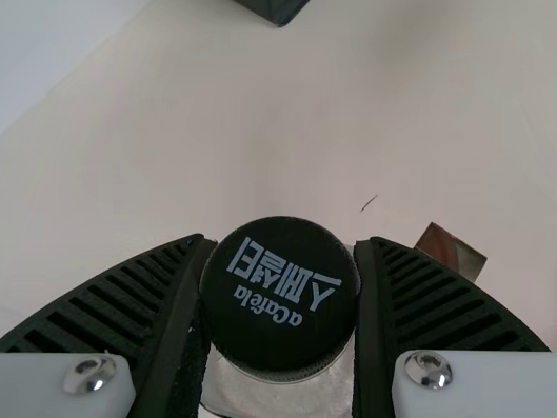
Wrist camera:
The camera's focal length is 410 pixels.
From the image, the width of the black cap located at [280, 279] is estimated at 4 cm.
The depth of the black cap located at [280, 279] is 10 cm.
